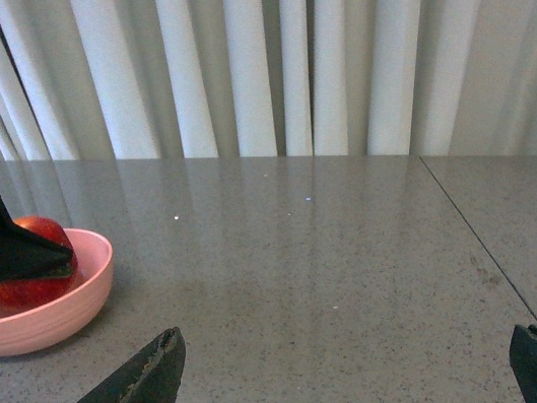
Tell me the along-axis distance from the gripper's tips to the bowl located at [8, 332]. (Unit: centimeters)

Roughly 12.9 centimeters.

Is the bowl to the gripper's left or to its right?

Left.

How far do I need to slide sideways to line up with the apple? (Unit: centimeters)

23.2 centimeters to the left.

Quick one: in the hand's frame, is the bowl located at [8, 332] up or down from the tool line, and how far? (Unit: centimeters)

11.7 centimeters down.

